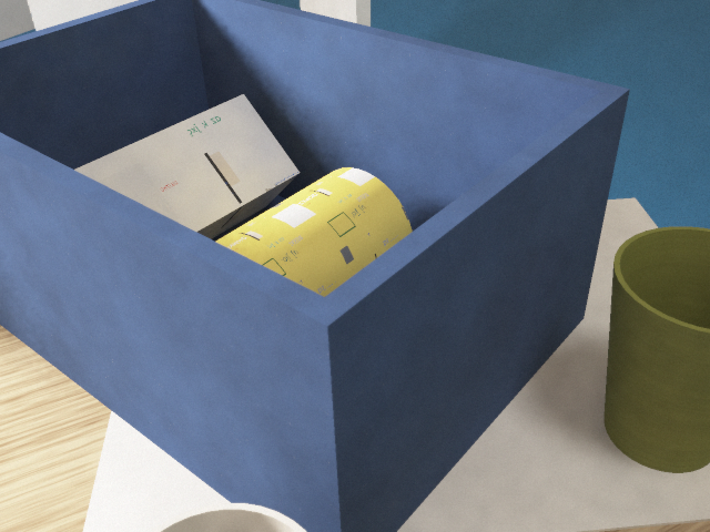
point (673, 197) depth beyond point (466, 141) (inches): 59.8
distance point (217, 201) to point (673, 197) (inches): 69.6
direct distance point (426, 147)–point (660, 143) (inches): 78.2
deeper of point (660, 143) and point (288, 191): point (660, 143)
point (426, 147) camera distance (inches): 20.6
point-to-point distance point (466, 141)–point (288, 191) (inches): 8.0
range to point (217, 201) (inches): 21.5
